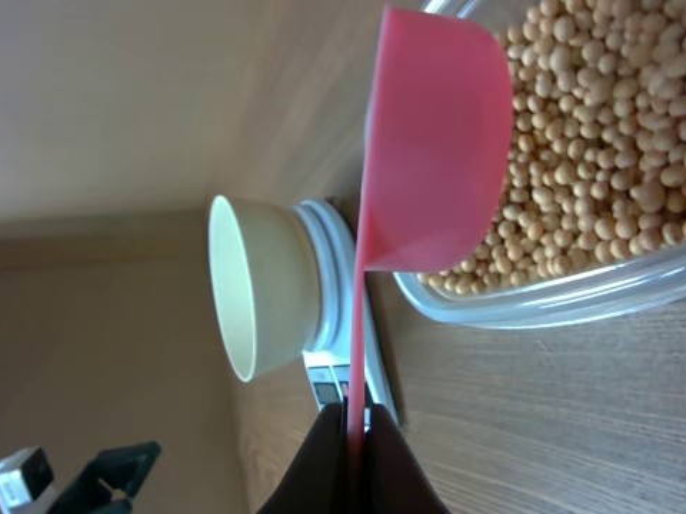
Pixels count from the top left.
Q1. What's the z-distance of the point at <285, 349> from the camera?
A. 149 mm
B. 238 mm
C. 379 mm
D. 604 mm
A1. C

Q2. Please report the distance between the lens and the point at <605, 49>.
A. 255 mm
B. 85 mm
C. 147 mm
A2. C

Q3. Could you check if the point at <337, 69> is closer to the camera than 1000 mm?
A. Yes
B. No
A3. A

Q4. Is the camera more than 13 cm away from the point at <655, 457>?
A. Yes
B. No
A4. A

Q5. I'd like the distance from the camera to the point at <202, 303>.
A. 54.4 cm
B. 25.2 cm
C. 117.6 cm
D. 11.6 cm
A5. C

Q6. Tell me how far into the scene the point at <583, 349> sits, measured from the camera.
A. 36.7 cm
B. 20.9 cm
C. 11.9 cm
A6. B

